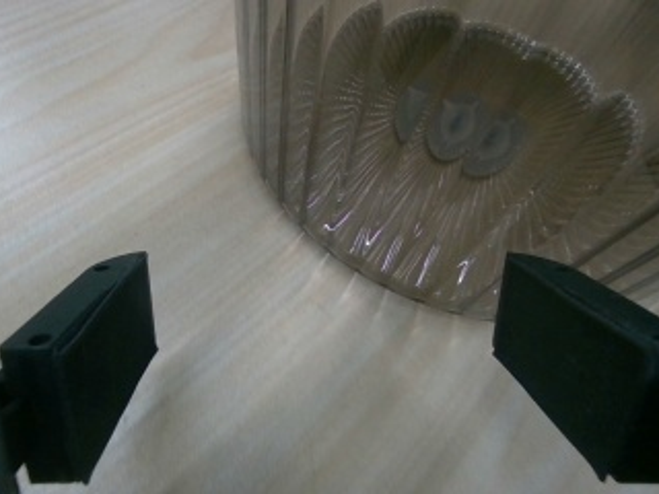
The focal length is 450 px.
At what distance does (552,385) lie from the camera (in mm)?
84

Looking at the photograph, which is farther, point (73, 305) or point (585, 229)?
point (585, 229)

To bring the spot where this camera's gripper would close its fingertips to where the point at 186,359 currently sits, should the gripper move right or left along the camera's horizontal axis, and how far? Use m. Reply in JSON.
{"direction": "left", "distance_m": 0.038}

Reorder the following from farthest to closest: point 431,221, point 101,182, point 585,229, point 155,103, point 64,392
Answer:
point 155,103 > point 101,182 > point 431,221 > point 585,229 > point 64,392

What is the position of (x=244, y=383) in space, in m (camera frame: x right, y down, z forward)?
(-0.023, 0.036, 0.117)

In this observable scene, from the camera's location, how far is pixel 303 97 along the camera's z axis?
97 millimetres

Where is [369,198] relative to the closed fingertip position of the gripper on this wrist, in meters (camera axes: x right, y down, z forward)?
(0.011, -0.020, 0.001)

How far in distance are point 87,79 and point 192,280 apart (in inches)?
3.98

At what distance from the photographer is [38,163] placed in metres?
0.14

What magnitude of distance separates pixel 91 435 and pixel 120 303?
0.02m

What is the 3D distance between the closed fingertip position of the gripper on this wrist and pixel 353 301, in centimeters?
2.5

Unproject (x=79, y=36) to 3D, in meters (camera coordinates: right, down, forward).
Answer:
(-0.106, -0.090, 0.181)

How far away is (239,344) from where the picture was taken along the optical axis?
12.3 centimetres

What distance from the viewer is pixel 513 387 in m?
0.13

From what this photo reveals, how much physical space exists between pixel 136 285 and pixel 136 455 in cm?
4.7

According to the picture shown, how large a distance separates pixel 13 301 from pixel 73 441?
0.07 m

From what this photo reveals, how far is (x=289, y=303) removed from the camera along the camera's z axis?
132mm

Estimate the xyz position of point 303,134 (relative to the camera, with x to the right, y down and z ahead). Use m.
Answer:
(-0.006, -0.026, 0.105)

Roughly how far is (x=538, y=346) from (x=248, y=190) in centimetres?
10.1

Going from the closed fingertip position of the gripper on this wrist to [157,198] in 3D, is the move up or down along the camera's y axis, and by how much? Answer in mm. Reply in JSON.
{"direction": "up", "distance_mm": 24}

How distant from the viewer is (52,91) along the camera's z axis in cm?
16.1

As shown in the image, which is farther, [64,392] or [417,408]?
[417,408]

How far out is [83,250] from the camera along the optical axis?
129 millimetres

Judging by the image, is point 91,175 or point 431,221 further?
point 91,175

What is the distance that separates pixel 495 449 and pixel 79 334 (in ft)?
0.35

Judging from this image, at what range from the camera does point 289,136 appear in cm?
11.5

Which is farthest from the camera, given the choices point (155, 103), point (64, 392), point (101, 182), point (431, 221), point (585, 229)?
point (155, 103)
